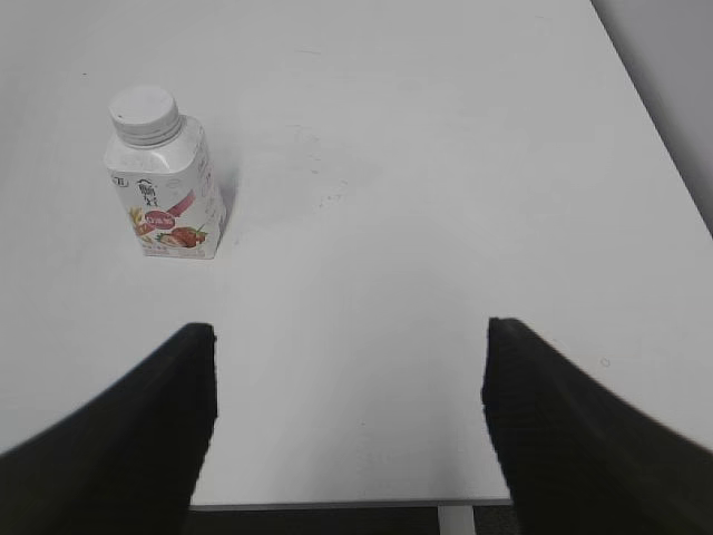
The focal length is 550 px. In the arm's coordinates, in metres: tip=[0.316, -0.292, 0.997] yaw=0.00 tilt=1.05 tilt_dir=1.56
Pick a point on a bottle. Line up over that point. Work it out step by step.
Bottle: at (168, 195)
Spot straight below the gripper: (344, 533)
Error right in the picture ≈ -0.114 m
Error up in the picture ≈ 0.190 m
Picture right, in the arm's axes = (cos(yaw), sin(yaw)) = (cos(0.00), sin(0.00)) = (1.000, 0.000)
Picture up, in the arm's axes = (-sin(yaw), cos(yaw)) = (0.000, 1.000)
Move = error right × picture right + error up × picture up = -0.114 × (1.000, 0.000) + 0.190 × (0.000, 1.000) = (-0.114, 0.190) m
Goal = tip + move = (0.316, -0.292) + (-0.114, 0.190) = (0.202, -0.102) m
Distance to move = √((-0.114)² + 0.190²) = 0.222 m
Lined up before the move (within 0.02 m)? 0.222 ≥ 0.02, so no
